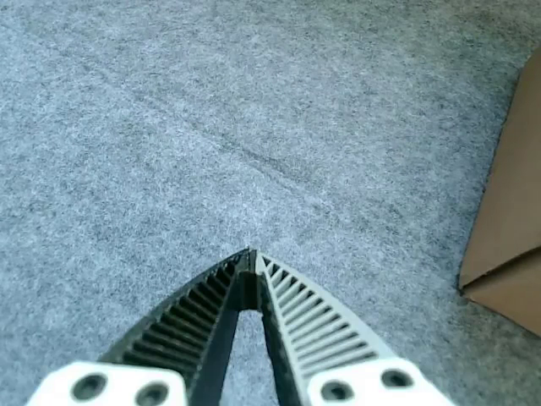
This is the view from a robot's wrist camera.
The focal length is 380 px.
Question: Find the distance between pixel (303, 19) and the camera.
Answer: About 24.9 cm.

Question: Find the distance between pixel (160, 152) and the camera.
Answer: About 19.0 cm.

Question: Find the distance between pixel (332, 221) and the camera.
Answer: About 18.0 cm.

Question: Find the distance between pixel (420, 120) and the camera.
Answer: About 21.7 cm.

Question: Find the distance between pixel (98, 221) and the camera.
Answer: About 17.0 cm.

